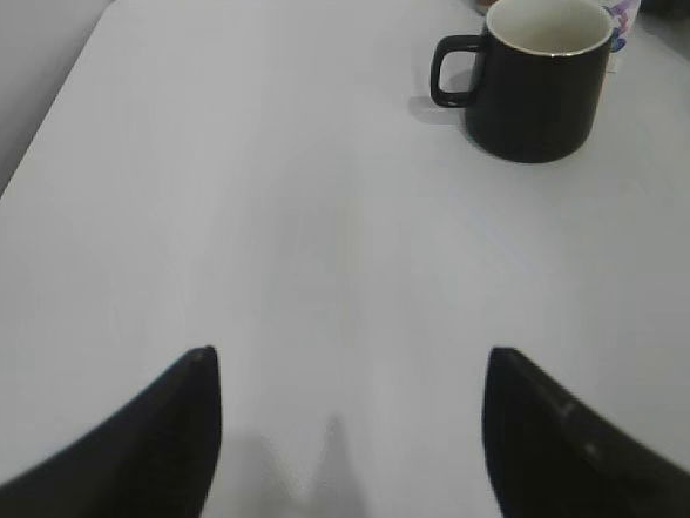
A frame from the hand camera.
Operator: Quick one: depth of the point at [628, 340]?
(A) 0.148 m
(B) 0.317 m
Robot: B
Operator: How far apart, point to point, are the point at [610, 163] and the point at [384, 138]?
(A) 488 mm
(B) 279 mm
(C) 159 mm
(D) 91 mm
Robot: C
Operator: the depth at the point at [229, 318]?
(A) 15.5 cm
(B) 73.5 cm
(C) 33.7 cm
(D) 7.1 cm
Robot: C
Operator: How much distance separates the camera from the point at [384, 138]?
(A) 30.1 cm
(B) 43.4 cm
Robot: B
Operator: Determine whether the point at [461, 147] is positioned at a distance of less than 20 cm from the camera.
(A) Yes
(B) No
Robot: B
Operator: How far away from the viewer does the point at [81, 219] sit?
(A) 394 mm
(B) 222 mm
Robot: A
